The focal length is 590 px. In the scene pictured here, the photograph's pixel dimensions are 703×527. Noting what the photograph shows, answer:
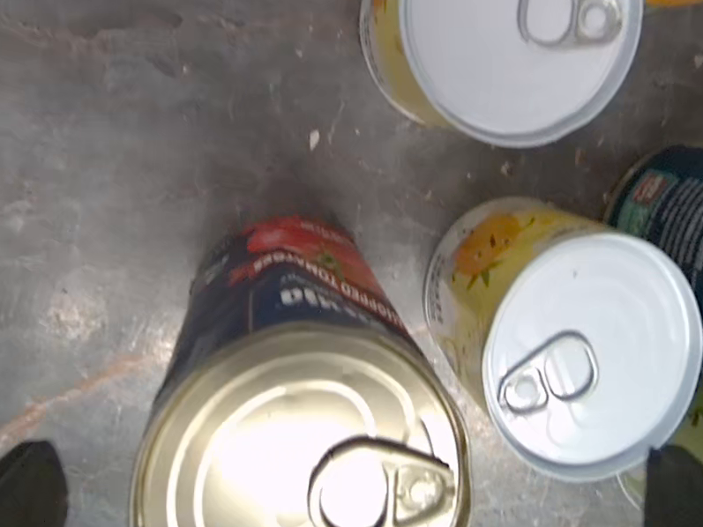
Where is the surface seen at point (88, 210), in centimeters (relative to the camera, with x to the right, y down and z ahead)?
(-9.6, -2.0, 21.6)

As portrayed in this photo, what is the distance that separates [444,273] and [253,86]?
0.096 m

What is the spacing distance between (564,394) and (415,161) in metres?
0.092

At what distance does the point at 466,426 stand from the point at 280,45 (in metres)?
0.166

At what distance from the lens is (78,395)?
0.766 feet

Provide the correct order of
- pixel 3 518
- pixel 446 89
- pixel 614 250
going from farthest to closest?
pixel 614 250 > pixel 446 89 > pixel 3 518

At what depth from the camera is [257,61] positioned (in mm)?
212

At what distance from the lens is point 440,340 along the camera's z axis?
0.233 m

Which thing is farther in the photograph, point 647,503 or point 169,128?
point 169,128

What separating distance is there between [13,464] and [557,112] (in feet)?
0.508

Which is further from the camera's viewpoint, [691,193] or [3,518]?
[691,193]

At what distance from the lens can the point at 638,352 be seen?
19.8 cm

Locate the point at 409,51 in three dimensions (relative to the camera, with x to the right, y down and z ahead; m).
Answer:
(0.017, -0.058, 0.162)

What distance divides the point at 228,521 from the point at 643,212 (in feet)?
0.592

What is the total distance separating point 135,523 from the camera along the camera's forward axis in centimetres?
13.0

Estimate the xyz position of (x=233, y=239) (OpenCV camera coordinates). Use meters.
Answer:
(-0.043, -0.010, 0.217)

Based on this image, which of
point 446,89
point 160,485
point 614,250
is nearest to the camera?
point 160,485

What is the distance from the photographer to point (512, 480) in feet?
0.904

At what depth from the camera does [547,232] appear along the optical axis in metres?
0.195

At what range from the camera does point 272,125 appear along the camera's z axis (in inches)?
8.62

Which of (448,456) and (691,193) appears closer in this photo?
(448,456)

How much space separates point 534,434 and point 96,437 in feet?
0.523

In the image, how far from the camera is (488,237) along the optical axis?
0.213 metres
